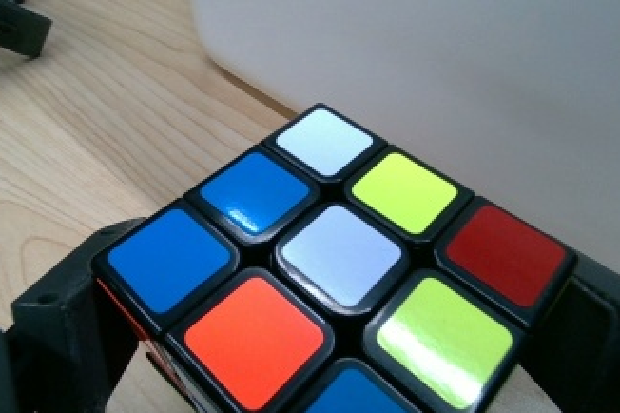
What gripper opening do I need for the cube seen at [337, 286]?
18 mm

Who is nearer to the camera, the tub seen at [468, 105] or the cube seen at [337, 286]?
The cube is in front.

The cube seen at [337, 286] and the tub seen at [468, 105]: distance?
About 83 mm, straight-line.

